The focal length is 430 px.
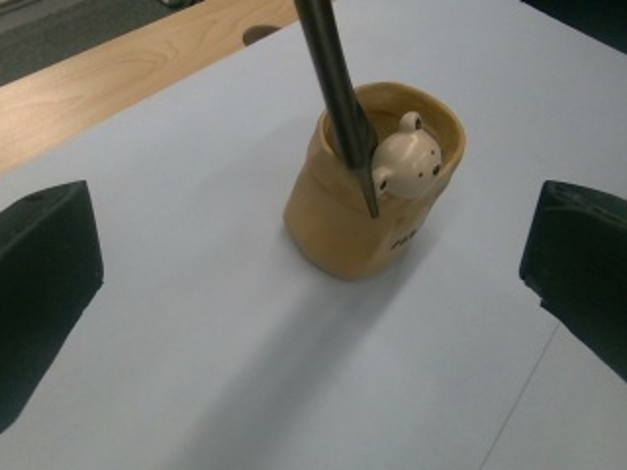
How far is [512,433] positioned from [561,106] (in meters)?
0.286

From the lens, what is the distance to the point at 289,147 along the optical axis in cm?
29.5

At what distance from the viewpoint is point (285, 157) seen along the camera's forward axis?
0.290 metres

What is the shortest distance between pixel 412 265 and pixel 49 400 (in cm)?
20.3

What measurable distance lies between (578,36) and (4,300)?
0.541 m

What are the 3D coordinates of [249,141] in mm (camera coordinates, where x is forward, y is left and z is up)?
(292, 44, 64)

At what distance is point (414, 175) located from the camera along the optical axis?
0.166 metres

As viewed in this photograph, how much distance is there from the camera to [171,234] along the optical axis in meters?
0.242

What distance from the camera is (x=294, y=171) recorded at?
0.285m

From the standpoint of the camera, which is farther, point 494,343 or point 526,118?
point 526,118

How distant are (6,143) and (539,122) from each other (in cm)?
40.5

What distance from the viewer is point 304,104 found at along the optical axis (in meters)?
0.322

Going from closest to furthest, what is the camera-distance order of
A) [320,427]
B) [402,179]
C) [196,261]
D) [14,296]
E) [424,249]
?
[14,296]
[402,179]
[320,427]
[196,261]
[424,249]

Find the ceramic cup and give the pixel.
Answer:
(359,210)

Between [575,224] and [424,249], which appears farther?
[424,249]

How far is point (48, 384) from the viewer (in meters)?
0.187

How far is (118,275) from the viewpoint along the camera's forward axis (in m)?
0.222

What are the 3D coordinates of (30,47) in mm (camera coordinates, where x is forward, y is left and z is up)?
(1156, 812, 538)
